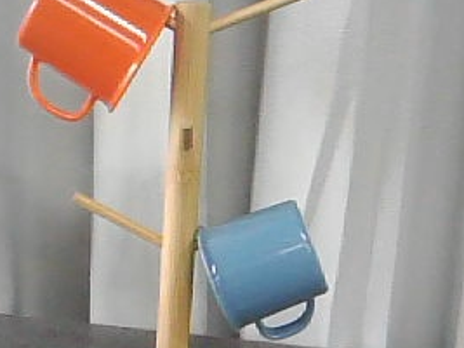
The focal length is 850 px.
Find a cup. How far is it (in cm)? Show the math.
Location: (259, 258)
Edges: (214, 292), (316, 258)
Size in the image = sqrt((316 - 214)**2 + (292 - 258)**2) = 108 px
Real size ~ 6.7 cm
Depth = focal length * real size / size in the image = 850 * 6.7 / 108 = 52.7 cm
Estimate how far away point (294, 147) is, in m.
0.669
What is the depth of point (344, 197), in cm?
67.4
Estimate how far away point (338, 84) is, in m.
0.640
